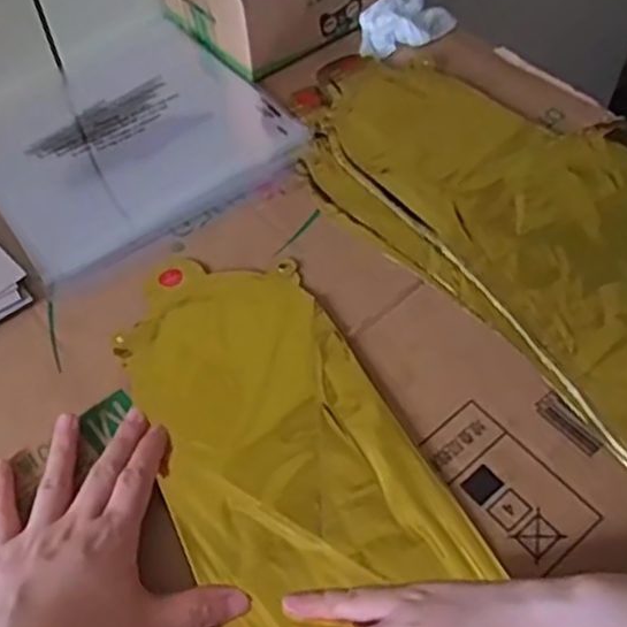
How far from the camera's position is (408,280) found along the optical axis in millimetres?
489

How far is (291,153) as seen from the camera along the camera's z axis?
1.812 feet

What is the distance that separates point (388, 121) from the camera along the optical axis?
0.562 m

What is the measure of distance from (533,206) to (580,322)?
3.44 inches

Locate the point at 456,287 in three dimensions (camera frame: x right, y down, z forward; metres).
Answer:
(0.088, -0.016, 0.484)

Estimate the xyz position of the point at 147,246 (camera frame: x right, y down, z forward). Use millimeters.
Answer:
(-111, -45, 513)

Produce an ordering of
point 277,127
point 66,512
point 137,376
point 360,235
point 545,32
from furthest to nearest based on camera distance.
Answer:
1. point 545,32
2. point 277,127
3. point 360,235
4. point 137,376
5. point 66,512

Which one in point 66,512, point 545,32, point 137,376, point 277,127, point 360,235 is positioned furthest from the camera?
point 545,32

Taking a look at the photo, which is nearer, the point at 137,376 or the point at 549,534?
the point at 549,534

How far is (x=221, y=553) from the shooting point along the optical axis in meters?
0.397

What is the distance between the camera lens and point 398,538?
400 mm

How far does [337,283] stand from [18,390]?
20.5cm

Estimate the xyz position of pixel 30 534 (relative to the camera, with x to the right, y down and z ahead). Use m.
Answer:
(-0.143, 0.111, 0.382)

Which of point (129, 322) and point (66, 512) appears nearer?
point (66, 512)

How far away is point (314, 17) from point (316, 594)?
0.423m

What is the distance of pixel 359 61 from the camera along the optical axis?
598 millimetres

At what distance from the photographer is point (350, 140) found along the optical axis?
555 mm

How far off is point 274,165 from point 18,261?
0.186 metres

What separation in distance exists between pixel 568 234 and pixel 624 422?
12.6 cm

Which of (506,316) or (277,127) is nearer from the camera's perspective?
(506,316)

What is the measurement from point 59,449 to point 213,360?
101 mm

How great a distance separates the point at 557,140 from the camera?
55.0 cm

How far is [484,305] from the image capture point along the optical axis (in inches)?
18.79
